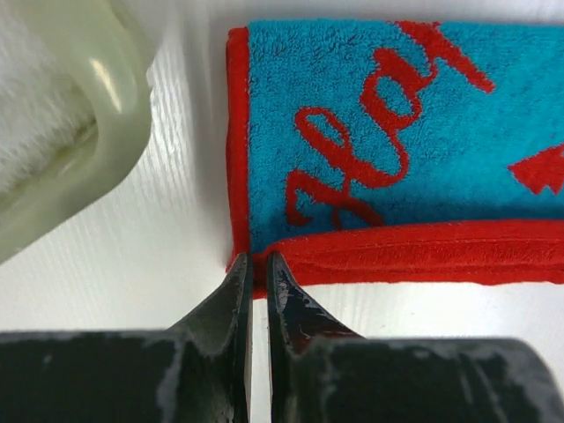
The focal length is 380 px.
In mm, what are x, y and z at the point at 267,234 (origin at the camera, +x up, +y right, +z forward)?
(-10, -7, 167)

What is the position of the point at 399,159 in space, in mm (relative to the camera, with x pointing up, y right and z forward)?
(21, 47, 156)

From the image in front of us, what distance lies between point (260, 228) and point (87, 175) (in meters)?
0.095

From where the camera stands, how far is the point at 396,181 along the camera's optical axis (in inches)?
6.34

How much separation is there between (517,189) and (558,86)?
0.043 metres

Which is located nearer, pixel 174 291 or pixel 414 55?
pixel 414 55

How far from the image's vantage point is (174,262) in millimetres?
177

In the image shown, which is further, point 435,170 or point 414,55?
point 435,170

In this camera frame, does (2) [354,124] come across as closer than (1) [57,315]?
Yes

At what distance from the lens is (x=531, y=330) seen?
0.237m

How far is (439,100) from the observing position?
0.482 ft

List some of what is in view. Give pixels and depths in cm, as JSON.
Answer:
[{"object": "red hem", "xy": [450, 261], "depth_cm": 17.3}]

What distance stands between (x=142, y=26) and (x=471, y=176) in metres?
0.140

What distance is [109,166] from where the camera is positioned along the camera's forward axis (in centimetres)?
7.5

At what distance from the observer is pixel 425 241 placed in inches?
6.48

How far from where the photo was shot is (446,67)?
5.58 inches

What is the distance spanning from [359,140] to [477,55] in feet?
0.168

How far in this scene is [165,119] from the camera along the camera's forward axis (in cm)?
14.2
